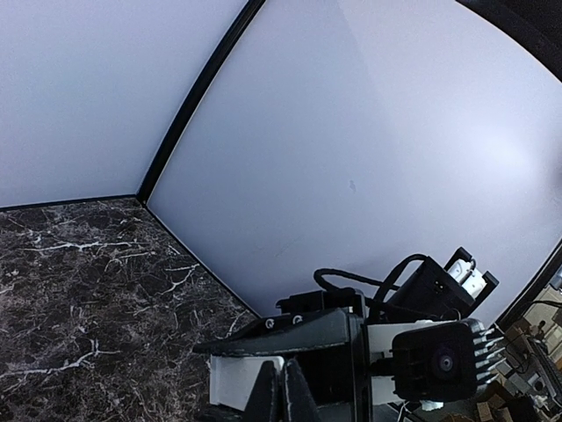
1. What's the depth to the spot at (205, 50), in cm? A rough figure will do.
74 cm from the camera.
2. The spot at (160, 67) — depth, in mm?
655 mm.
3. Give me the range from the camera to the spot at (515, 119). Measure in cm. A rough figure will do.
51 cm.
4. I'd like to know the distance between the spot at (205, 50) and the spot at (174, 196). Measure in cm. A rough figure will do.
About 44 cm apart.
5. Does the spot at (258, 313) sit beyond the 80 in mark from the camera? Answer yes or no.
No
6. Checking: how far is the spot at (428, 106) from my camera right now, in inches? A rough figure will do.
The depth is 23 in.
